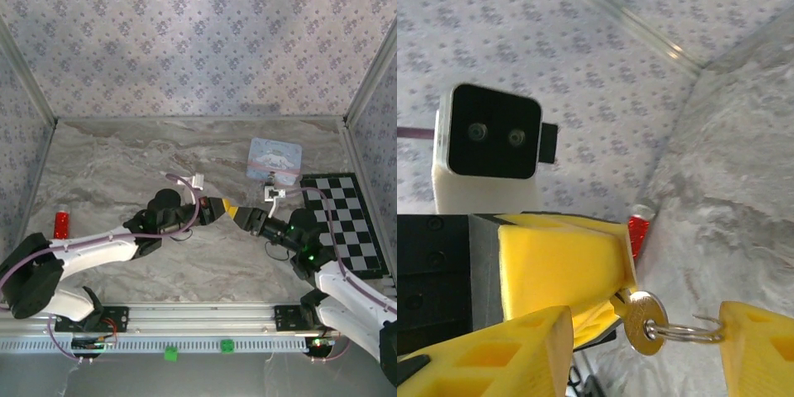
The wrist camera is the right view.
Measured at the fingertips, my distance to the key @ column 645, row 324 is 0.5cm.
